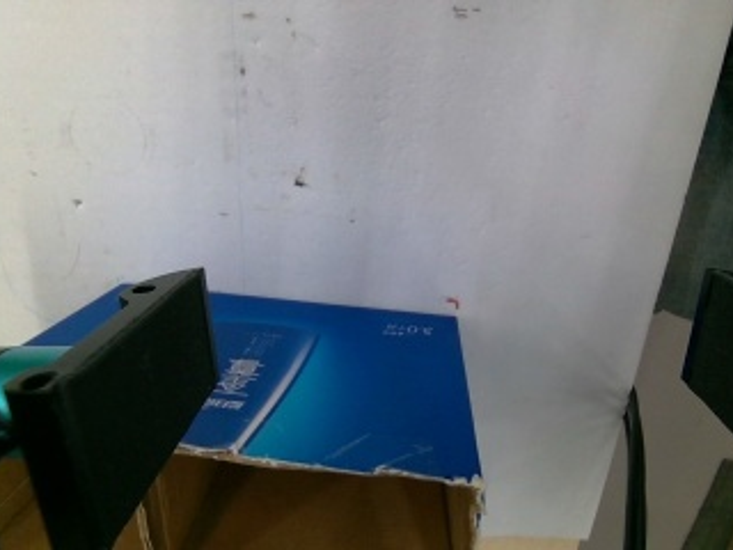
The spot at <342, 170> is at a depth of 13.1 in.
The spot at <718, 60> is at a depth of 11.3 in.
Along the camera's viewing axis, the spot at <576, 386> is 14.7 in out.
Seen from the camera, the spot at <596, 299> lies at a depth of 13.7 in.
